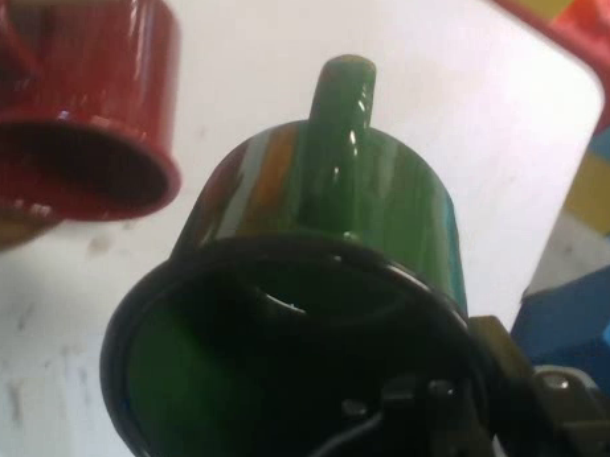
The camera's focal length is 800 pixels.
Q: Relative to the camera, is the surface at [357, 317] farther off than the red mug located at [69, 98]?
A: No.
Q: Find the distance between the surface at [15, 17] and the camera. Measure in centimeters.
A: 32.3 cm.
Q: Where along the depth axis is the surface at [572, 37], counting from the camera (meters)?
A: 0.961 m.
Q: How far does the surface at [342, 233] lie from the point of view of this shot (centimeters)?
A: 14.8 cm.
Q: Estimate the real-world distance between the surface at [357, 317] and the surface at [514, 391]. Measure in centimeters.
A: 8.8 cm.
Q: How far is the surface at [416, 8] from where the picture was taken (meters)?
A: 0.554 m.
